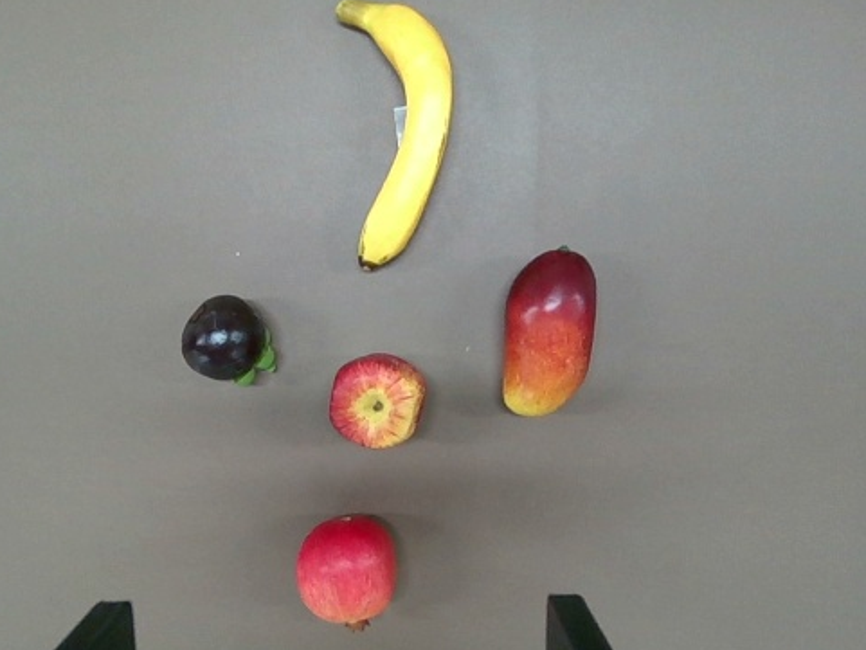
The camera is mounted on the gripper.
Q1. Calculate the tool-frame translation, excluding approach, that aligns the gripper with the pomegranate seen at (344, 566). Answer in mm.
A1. Left: 22 mm / down: 122 mm.

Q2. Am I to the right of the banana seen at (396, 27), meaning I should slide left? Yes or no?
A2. No.

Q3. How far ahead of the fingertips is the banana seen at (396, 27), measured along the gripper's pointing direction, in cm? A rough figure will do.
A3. Roughly 33 cm.

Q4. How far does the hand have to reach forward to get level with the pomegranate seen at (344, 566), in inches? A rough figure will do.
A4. Roughly 13 in.

